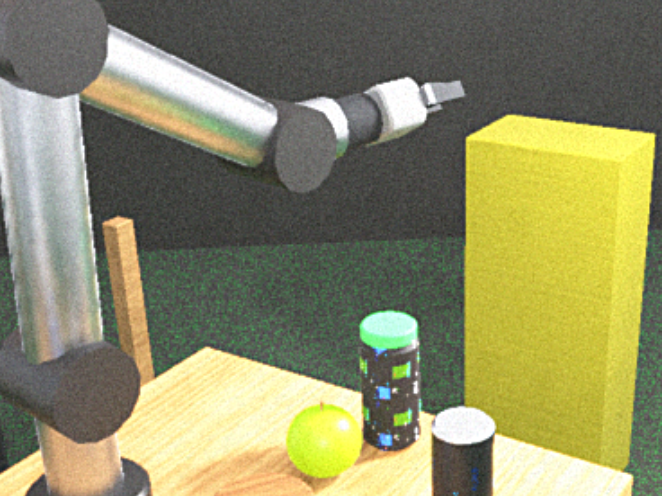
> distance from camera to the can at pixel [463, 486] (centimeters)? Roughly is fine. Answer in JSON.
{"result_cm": 86}
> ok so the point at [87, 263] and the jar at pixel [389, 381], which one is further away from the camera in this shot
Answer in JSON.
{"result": "jar at pixel [389, 381]"}
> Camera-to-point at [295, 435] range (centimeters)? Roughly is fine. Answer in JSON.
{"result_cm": 101}
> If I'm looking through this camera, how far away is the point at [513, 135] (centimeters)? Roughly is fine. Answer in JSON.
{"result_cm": 218}
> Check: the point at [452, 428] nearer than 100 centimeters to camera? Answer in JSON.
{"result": true}
